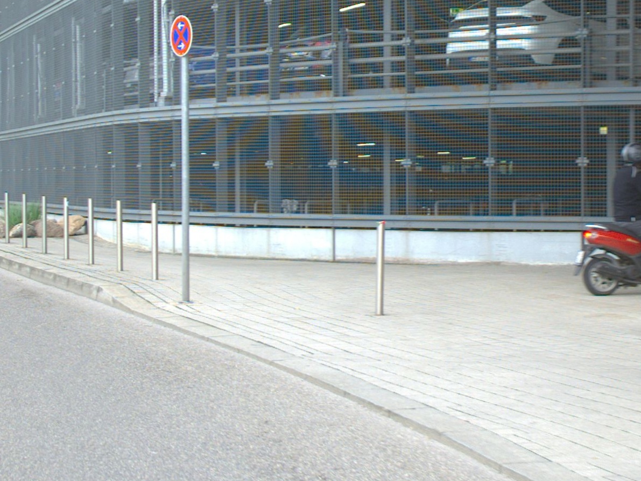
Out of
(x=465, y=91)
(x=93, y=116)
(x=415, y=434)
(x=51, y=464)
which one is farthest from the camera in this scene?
(x=93, y=116)

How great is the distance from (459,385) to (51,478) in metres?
3.97

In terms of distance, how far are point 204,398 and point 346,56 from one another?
16.7m

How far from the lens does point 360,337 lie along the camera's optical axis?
1567cm

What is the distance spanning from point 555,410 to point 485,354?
3.34 m

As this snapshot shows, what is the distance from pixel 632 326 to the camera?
16.4 metres

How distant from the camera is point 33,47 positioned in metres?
45.9

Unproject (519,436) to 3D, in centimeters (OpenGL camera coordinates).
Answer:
(108, -106, -1005)

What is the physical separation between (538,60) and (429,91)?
5.98 ft

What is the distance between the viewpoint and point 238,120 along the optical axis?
30620 millimetres

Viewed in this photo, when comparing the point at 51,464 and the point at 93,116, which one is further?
the point at 93,116

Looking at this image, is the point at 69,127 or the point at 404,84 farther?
the point at 69,127

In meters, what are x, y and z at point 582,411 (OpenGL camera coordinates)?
(1.54, -1.00, -10.91)

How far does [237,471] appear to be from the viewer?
921 centimetres

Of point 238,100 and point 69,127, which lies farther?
point 69,127

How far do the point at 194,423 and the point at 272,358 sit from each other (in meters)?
3.33

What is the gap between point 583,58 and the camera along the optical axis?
26.0m

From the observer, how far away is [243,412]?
11.4 metres

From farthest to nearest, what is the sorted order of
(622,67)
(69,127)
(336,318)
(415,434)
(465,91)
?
(69,127), (622,67), (465,91), (336,318), (415,434)

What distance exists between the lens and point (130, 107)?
34237 mm

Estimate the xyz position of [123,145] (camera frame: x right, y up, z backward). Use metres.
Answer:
(-3.69, 1.76, -34.53)

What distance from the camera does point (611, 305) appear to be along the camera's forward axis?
756 inches

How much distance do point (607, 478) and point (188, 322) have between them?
29.6ft
